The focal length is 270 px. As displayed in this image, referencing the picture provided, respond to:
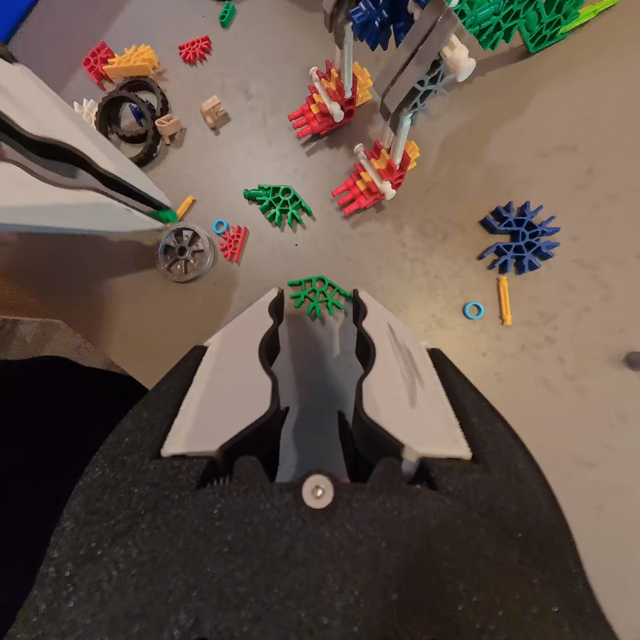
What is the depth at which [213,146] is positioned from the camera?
0.178 meters

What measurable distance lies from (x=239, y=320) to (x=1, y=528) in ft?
0.503

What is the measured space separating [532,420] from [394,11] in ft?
0.609

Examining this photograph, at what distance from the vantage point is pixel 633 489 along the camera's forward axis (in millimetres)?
126

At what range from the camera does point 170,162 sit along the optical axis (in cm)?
18.3

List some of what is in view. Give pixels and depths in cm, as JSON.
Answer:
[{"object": "blue snowflake connector", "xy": [519, 239], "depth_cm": 13.8}, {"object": "green fan connector", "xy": [318, 295], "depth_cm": 15.6}, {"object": "grey wheel hub", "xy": [183, 251], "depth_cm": 17.6}]

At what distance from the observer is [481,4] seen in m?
0.114

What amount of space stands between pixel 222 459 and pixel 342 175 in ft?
0.526

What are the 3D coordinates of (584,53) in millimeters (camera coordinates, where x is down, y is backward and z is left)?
(-143, -145, -143)

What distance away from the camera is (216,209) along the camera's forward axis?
175 mm

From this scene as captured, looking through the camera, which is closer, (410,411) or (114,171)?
(410,411)

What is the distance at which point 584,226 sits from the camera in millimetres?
138

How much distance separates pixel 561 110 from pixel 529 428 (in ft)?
0.556

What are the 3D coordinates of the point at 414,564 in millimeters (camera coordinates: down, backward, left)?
(39, -43, -15)

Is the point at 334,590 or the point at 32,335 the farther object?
the point at 32,335

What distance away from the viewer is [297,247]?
164mm

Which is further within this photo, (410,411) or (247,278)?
(247,278)

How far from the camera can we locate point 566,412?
0.133 metres
